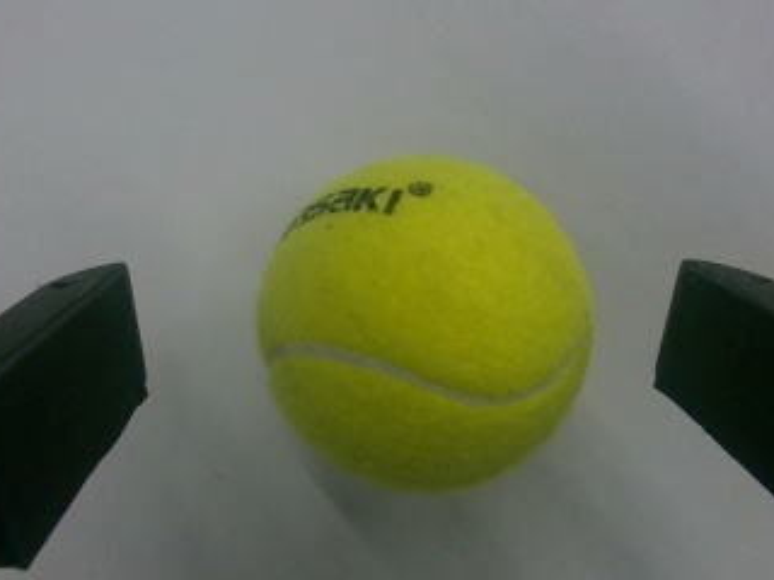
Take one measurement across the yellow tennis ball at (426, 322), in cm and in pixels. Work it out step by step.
True size: about 5.9 cm
Edge pixels: (426, 158), (426, 489)
Size in pixels = 489 - 158 = 331 px
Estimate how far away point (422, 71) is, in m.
0.16
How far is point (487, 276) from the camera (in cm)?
8.3
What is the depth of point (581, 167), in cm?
15.5
